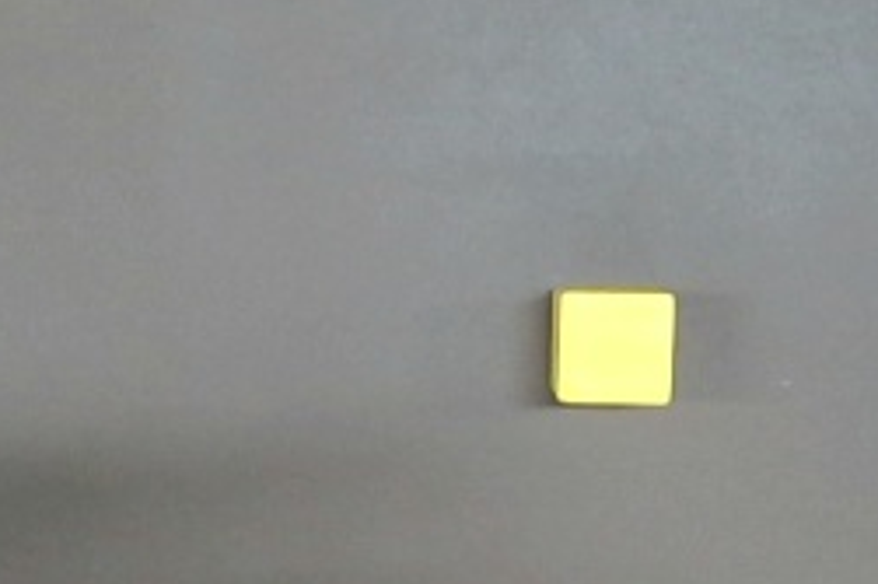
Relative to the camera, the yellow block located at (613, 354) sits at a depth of 615 millimetres.
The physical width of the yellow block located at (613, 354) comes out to 60 millimetres.
